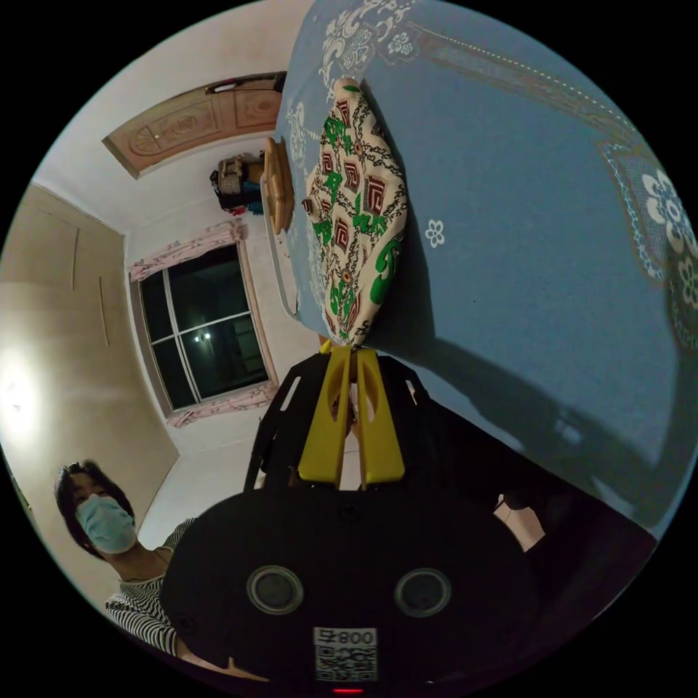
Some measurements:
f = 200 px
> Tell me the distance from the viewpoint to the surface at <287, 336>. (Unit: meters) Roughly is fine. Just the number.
4.13
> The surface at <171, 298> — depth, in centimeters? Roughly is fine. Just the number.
325
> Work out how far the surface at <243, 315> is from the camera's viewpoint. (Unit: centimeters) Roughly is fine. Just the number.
392
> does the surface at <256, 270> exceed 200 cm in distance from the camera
Yes.
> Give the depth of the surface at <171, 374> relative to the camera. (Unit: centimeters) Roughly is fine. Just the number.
351
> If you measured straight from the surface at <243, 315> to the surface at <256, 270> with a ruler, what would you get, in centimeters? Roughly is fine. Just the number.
97
